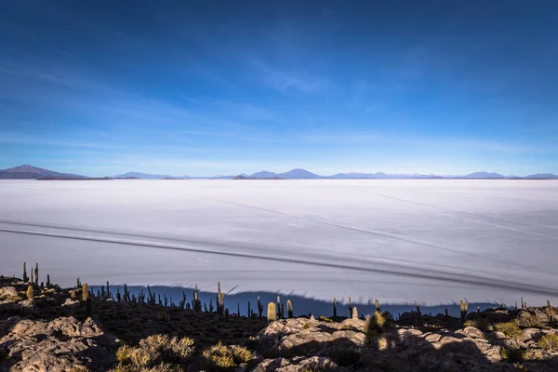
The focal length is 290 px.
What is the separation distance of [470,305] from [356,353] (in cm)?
1522

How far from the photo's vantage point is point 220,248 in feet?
102

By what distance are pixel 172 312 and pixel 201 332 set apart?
4.42m

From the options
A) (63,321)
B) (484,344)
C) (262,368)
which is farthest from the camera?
(63,321)

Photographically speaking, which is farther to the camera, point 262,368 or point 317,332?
point 317,332

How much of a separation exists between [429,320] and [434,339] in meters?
6.83

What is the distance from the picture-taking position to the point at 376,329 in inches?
366

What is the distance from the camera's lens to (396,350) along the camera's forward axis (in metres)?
8.28

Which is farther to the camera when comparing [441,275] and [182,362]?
[441,275]

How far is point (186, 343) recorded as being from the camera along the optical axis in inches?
330

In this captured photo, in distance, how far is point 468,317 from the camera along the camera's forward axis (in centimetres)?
1422

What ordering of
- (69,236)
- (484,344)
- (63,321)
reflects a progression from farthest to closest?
(69,236) → (63,321) → (484,344)

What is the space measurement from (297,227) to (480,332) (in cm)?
3116

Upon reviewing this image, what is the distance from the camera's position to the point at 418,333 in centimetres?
898

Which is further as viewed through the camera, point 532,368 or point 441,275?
point 441,275

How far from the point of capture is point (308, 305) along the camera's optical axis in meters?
19.2

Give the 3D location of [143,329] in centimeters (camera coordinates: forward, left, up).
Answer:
(1159, 533, -566)

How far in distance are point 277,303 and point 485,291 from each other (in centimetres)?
1426

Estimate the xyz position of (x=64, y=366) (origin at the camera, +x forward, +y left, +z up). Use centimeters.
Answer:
(675, 492, -415)

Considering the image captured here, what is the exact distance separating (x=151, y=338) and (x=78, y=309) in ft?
25.5

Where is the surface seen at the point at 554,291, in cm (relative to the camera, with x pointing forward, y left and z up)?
(1889, -1770, -678)

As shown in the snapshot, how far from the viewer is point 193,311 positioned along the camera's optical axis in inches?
666

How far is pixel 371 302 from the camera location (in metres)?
19.3
